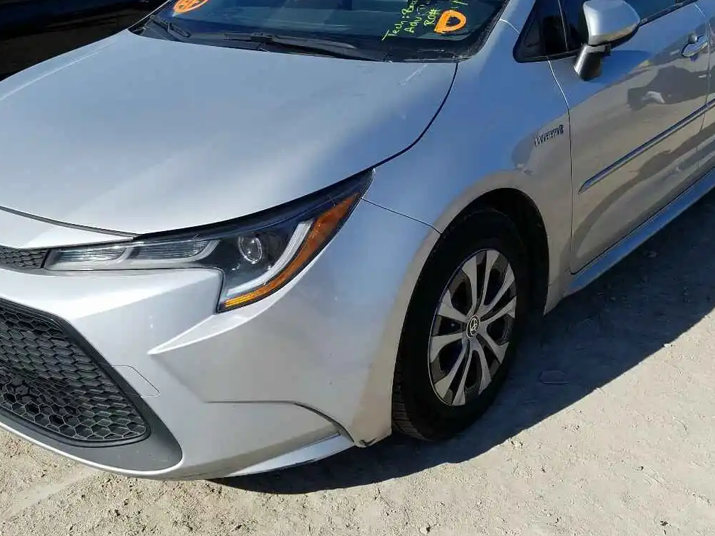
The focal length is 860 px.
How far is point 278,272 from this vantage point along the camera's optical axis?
6.82 ft

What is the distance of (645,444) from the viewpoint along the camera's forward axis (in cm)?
274

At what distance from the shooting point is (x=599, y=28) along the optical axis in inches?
109

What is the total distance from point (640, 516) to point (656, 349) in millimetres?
954

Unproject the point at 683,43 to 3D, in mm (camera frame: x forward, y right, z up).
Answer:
(3473, 1332, 918)

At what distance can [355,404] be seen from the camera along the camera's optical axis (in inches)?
90.4

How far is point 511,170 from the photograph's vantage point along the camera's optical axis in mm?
2569

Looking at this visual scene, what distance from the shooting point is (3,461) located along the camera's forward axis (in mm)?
2750

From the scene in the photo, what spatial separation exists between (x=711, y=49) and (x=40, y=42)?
4597 millimetres

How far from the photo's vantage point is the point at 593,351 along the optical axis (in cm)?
326

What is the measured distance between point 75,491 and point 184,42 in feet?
5.21

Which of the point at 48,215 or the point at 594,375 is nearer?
the point at 48,215

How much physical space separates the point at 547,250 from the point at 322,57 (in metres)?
0.98

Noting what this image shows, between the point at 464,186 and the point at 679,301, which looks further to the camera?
the point at 679,301

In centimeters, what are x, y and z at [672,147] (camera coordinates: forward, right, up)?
(354, 130, 50)

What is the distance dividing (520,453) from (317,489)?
0.64 meters

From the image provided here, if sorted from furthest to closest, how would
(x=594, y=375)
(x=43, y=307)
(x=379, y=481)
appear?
(x=594, y=375) → (x=379, y=481) → (x=43, y=307)

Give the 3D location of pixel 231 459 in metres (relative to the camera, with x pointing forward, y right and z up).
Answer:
(2.22, -0.32, -0.48)

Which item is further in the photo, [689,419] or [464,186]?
[689,419]

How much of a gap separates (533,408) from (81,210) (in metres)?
1.62

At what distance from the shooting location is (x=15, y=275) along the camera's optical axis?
2.15 meters

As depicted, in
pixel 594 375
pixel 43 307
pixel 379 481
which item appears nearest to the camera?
pixel 43 307

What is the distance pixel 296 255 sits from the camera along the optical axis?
2.10 metres
